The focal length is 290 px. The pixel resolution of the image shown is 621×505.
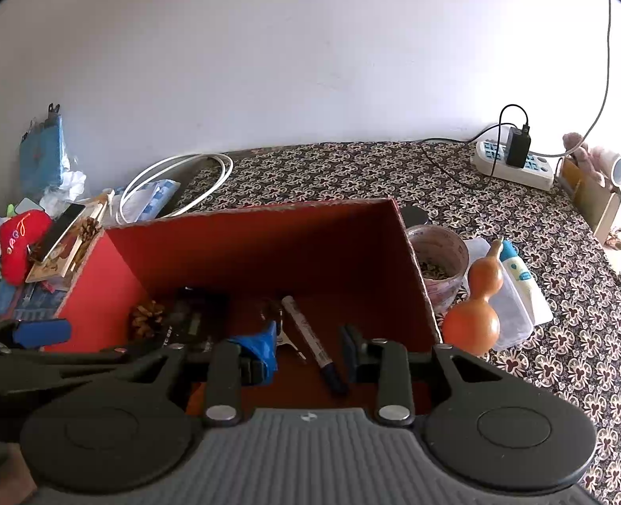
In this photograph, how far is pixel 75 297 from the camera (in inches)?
8.08

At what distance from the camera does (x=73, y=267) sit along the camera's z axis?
1.392 ft

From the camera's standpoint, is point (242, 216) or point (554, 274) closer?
point (242, 216)

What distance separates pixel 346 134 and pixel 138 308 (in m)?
0.515

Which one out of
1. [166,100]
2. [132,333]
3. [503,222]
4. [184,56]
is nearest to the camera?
[132,333]

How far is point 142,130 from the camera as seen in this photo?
58.0 centimetres

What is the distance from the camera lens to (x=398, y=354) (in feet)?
0.277

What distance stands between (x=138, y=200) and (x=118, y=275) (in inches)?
13.22

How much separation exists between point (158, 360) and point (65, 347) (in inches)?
8.19

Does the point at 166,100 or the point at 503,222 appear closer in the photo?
the point at 503,222

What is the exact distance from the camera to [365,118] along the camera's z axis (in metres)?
0.565

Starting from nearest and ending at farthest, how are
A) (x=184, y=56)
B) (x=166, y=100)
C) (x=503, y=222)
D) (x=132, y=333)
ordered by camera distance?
(x=132, y=333) < (x=503, y=222) < (x=184, y=56) < (x=166, y=100)

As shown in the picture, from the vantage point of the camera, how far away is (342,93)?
20.88 inches

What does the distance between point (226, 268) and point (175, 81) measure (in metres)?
0.477

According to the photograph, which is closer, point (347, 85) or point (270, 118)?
point (347, 85)

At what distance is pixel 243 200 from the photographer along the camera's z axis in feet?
1.585

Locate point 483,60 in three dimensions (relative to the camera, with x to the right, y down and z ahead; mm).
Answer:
(355, -394, 432)

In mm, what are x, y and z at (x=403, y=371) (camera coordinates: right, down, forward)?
(26, 33, 75)

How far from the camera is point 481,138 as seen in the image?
559 mm

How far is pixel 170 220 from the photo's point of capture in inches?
10.02

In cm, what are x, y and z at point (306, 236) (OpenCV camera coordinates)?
(-0.3, -1.5, 27.1)

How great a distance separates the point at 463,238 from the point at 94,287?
17.81 inches

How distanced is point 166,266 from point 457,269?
1.049ft
